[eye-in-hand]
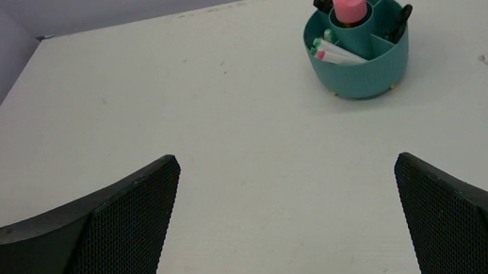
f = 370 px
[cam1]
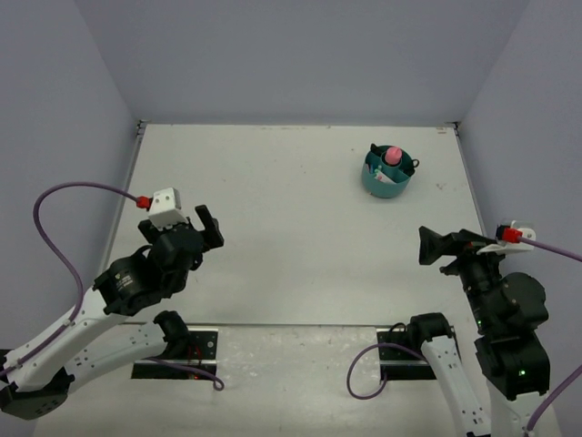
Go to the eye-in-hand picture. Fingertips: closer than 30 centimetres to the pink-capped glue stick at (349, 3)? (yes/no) No
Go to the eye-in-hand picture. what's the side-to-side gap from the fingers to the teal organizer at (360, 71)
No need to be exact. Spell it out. Right ten centimetres
